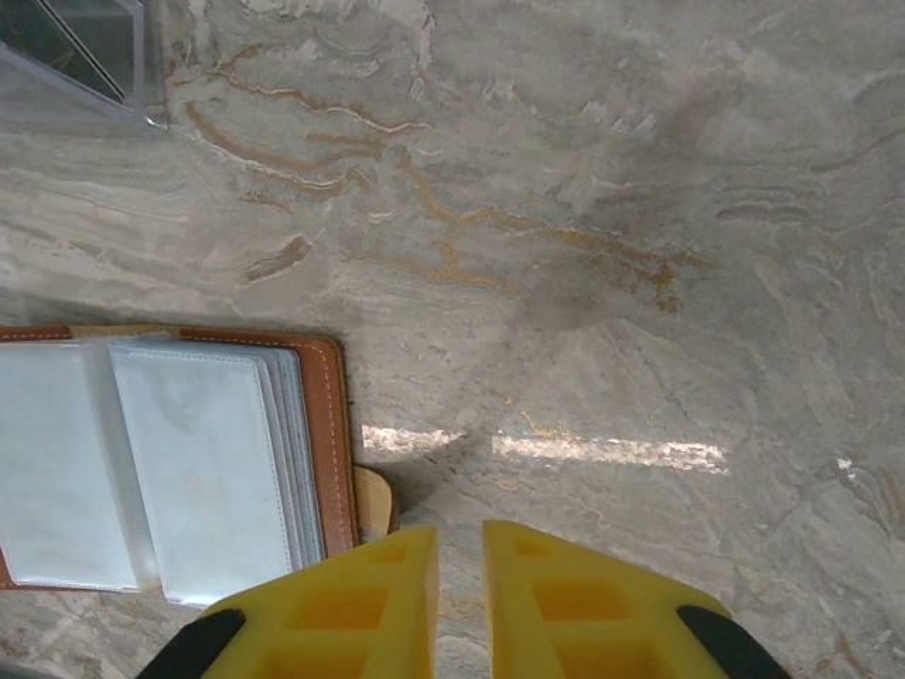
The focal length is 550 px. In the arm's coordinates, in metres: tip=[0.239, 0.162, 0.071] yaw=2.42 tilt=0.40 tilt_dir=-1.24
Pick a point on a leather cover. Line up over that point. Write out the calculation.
Leather cover: at (318, 352)
Going straight down, the gripper lands at: (534, 420)
Offset right in the picture ~ -0.062 m
Offset up in the picture ~ 0.016 m
Picture right, in the arm's axes = (cos(yaw), sin(yaw)) = (cos(2.42), sin(2.42)) = (-0.751, 0.661)
Picture up, in the arm's axes = (-sin(yaw), cos(yaw)) = (-0.661, -0.751)
Move = offset right * picture right + offset up * picture up = -0.062 * (-0.751, 0.661) + 0.016 * (-0.661, -0.751) = (0.036, -0.053) m
New position = tip + move = (0.239, 0.162) + (0.036, -0.053) = (0.275, 0.109) m
Length of the move = sqrt(0.036**2 + (-0.053)**2) = 0.064 m
Lined up before moving (within 0.02 m)? 0.064 >= 0.02, so no
